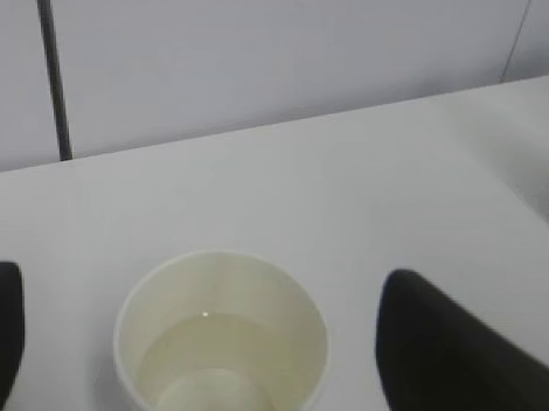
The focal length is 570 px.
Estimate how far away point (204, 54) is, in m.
0.40
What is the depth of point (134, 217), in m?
0.36
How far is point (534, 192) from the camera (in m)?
0.39
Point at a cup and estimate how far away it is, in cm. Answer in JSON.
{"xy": [221, 338], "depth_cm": 24.5}
